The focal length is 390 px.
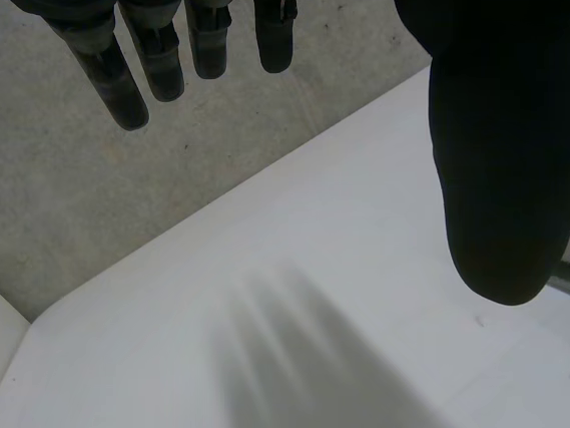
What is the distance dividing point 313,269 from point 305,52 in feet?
1.537

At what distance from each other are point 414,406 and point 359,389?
0.032 metres

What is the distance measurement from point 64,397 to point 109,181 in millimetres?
347

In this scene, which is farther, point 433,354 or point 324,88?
point 324,88

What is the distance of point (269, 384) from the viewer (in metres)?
0.238

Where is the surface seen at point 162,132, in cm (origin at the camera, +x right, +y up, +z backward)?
(-19.3, 12.8, -62.6)

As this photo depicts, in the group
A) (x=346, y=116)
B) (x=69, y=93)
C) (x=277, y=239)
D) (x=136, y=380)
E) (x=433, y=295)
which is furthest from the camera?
(x=346, y=116)

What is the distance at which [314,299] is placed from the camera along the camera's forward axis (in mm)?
291

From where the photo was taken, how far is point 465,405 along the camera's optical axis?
0.167m

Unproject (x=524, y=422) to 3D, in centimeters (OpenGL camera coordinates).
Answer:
(9.4, -8.2, -15.0)

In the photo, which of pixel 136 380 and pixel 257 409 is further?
pixel 136 380

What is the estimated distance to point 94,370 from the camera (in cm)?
37.1

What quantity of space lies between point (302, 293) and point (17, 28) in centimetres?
53.6

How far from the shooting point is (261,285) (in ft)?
1.142

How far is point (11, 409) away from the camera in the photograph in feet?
1.289

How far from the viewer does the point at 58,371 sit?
1.346ft

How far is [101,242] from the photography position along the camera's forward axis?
63.3cm

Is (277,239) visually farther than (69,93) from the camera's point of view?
No

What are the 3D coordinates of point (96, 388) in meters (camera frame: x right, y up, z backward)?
(-0.165, -0.153, -0.341)

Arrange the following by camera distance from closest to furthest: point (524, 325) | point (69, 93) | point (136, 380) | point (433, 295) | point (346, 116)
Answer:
point (524, 325) < point (433, 295) < point (136, 380) < point (69, 93) < point (346, 116)

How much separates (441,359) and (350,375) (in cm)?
5.0

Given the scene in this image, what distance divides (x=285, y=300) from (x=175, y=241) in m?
0.324

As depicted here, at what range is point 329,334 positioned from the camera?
250 millimetres
